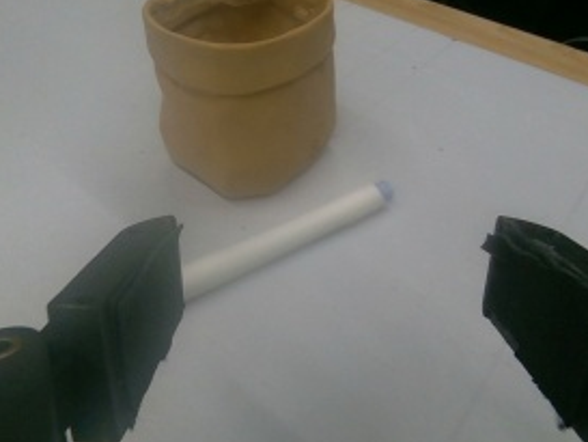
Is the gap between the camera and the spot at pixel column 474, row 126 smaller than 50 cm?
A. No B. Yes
B

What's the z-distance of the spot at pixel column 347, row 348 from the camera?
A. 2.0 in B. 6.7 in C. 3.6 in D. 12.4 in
B

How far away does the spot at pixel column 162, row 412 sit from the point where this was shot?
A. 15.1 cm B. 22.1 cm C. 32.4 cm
A

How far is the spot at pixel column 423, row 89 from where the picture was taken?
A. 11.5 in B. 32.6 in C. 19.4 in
A

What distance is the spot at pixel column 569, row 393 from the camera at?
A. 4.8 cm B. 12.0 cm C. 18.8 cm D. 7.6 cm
D

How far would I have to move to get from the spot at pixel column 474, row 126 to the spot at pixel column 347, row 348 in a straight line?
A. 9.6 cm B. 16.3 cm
B

